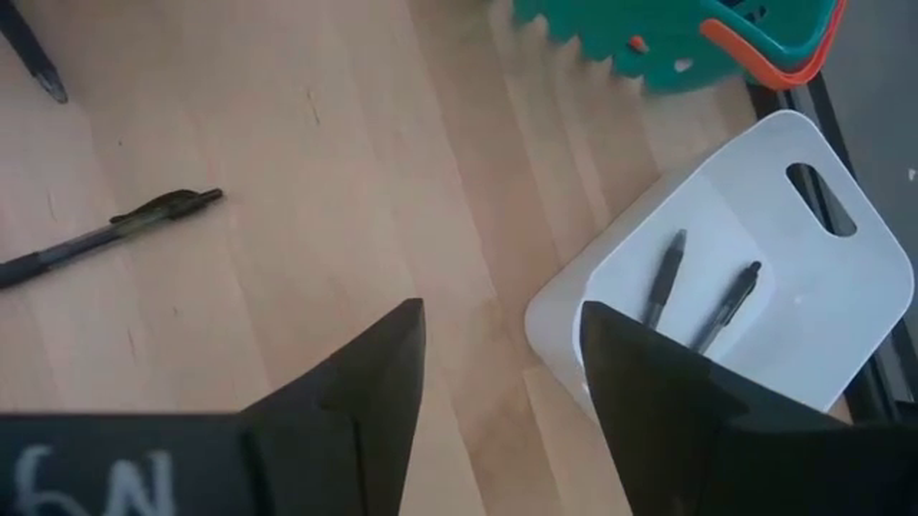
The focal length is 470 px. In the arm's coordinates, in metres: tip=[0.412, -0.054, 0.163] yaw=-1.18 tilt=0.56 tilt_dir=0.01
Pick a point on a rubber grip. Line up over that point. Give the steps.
Rubber grip: at (20, 270)
Where the gripper would land: (411, 332)
Gap right in the image ≈ -0.193 m
Gap up in the image ≈ 0.030 m
Image right, in the arm's axes = (cos(yaw), sin(yaw)) = (cos(-1.18), sin(-1.18)) = (0.381, -0.925)
Image up, in the arm's axes = (-sin(yaw), cos(yaw)) = (0.925, 0.381)
Move = gap right × image right + gap up × image up = -0.193 × (0.381, -0.925) + 0.030 × (0.925, 0.381) = (-0.046, 0.190) m
Goal = tip + move = (0.412, -0.054) + (-0.046, 0.190) = (0.366, 0.136) m
Distance to move = √((-0.046)² + 0.190²) = 0.195 m
Lined up to begin with (within 0.02 m)? 0.195 ≥ 0.02, so no
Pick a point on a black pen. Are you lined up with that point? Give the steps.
Black pen: at (180, 202)
Where the gripper would land: (411, 332)
Gap right in the image ≈ -0.127 m
Gap up in the image ≈ 0.067 m
Image right, in the arm's axes = (cos(yaw), sin(yaw)) = (cos(-1.18), sin(-1.18)) = (0.381, -0.925)
Image up, in the arm's axes = (-sin(yaw), cos(yaw)) = (0.925, 0.381)
Move = gap right × image right + gap up × image up = -0.127 × (0.381, -0.925) + 0.067 × (0.925, 0.381) = (0.014, 0.143) m
Goal = tip + move = (0.412, -0.054) + (0.014, 0.143) = (0.426, 0.089) m
Distance to move = √(0.014² + 0.143²) = 0.144 m
Lined up (within 0.02 m)? 0.144 ≥ 0.02, so no
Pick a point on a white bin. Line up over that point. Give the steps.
White bin: at (821, 313)
Where the gripper would land: (411, 332)
Gap right in the image ≈ 0.258 m
Gap up in the image ≈ 0.012 m
Image right, in the arm's axes = (cos(yaw), sin(yaw)) = (cos(-1.18), sin(-1.18)) = (0.381, -0.925)
Image up, in the arm's axes = (-sin(yaw), cos(yaw)) = (0.925, 0.381)
Move = gap right × image right + gap up × image up = 0.258 × (0.381, -0.925) + 0.012 × (0.925, 0.381) = (0.109, -0.234) m
Goal = tip + move = (0.412, -0.054) + (0.109, -0.234) = (0.521, -0.288) m
Distance to move = √(0.109² + (-0.234)²) = 0.258 m
Lined up to begin with (within 0.02 m)? 0.258 ≥ 0.02, so no
